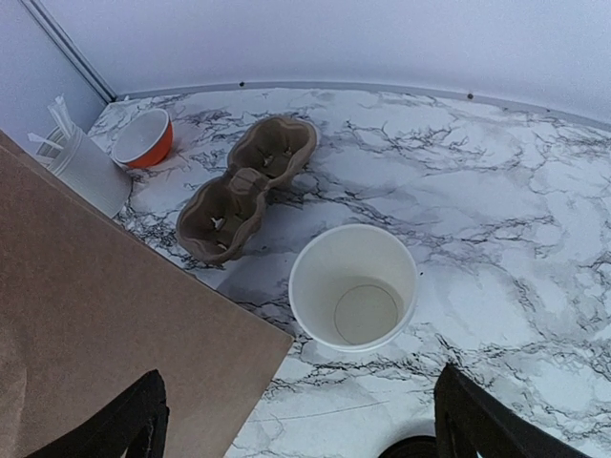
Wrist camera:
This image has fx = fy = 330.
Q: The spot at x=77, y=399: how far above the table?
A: 226 millimeters.
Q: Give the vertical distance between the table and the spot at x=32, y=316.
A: 266 millimeters.
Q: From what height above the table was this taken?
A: 336 millimeters.
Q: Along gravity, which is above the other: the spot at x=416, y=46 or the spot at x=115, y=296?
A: The spot at x=115, y=296.
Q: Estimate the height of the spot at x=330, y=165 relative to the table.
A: 0 millimeters.
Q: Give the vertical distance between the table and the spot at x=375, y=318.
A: 20 millimeters.
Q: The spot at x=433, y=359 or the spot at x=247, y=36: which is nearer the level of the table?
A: The spot at x=433, y=359.
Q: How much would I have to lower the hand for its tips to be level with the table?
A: 232 millimeters.
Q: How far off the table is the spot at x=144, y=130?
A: 42 millimeters.
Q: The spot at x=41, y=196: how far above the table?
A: 285 millimeters.
